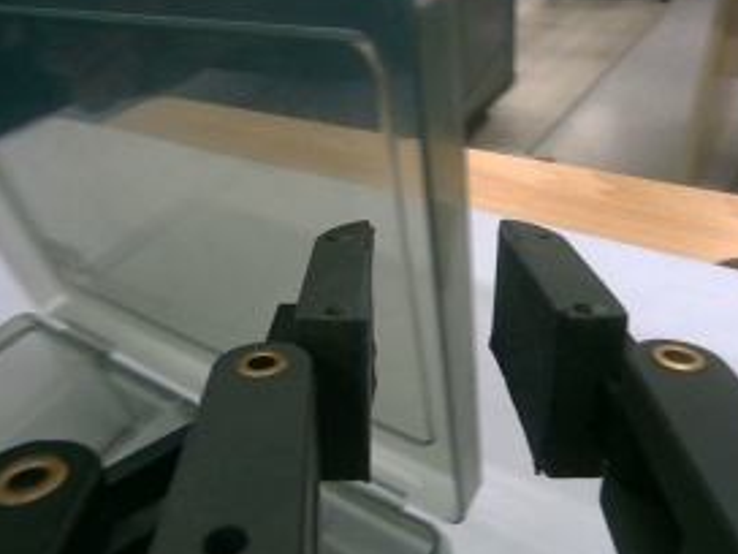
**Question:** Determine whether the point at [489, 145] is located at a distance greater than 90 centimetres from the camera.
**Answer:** yes

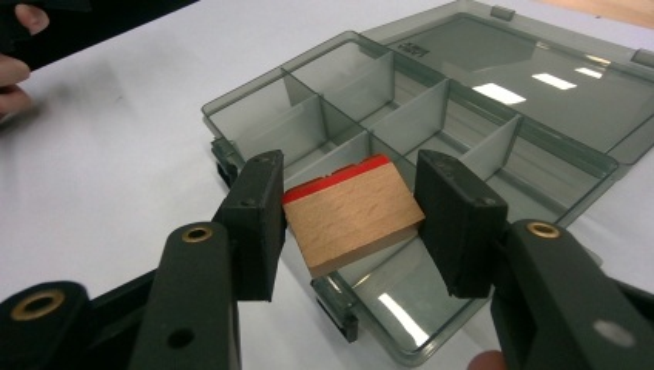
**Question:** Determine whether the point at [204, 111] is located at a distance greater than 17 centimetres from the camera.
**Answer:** yes

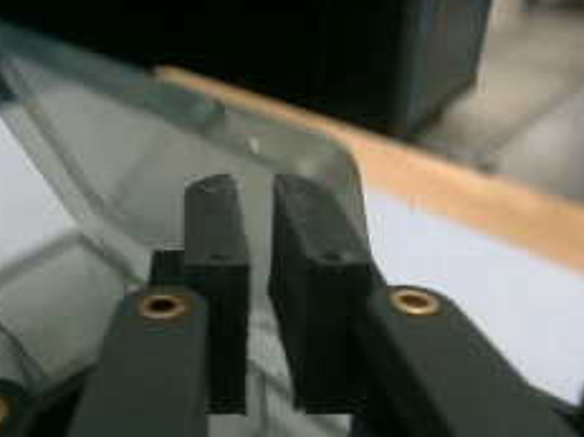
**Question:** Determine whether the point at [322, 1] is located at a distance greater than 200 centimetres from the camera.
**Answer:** no

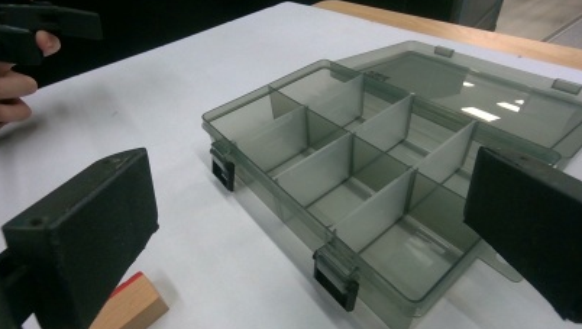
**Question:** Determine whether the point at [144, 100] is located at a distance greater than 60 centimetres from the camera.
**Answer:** no

